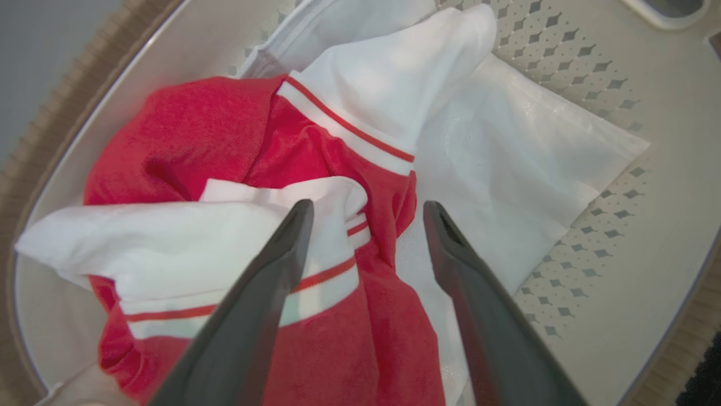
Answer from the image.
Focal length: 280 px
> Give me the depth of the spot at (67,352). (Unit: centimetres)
9.7 cm
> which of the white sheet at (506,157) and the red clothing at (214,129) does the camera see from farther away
The white sheet
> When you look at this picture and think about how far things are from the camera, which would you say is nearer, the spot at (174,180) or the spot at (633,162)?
The spot at (174,180)
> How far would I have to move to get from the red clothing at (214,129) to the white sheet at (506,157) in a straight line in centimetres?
17.6 cm
